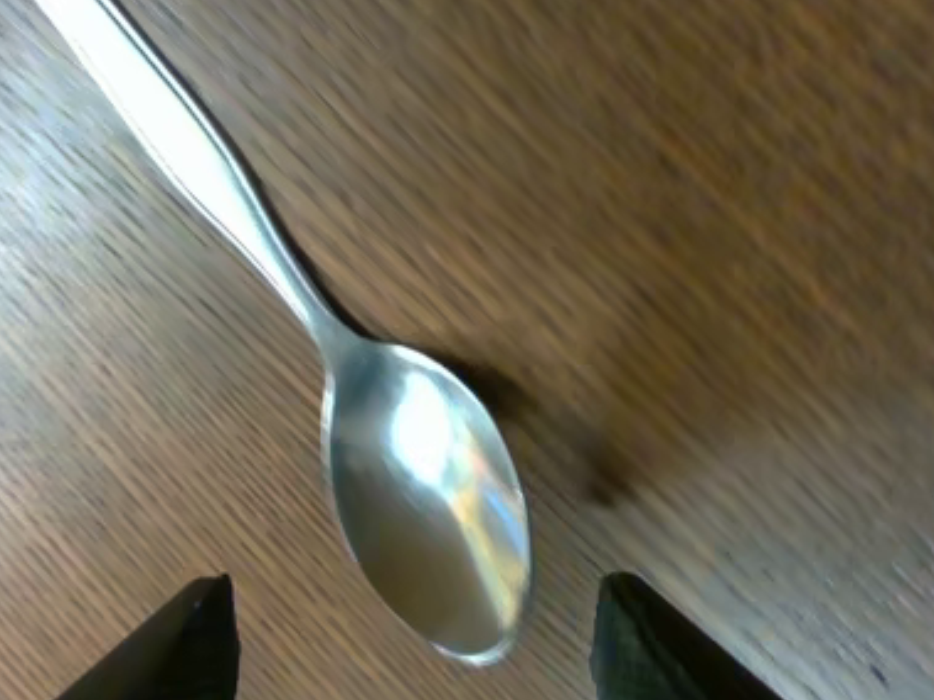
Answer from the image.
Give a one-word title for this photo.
Spoon
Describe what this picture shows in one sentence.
A shiny metal spoon lies on a brown wood-grain surface, with two dark gripper tips visible at the bottom edge.
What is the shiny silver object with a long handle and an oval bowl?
A metal spoon
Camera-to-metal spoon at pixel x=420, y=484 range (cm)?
About 10.7 cm.
